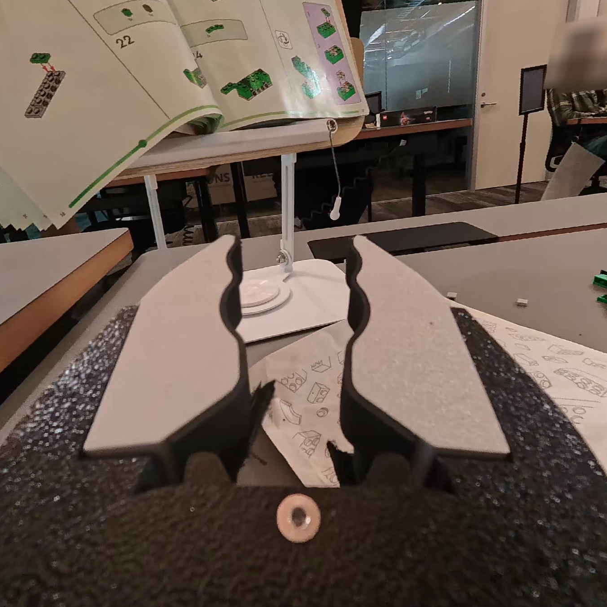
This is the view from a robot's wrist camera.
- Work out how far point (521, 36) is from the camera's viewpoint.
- The estimated depth of point (521, 36) from the camera is 344.9 cm.
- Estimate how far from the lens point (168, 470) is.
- The camera sees point (168, 470) at a depth of 6.7 cm.
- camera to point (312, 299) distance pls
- In this image, the depth of point (312, 299) is roughly 37.3 cm.
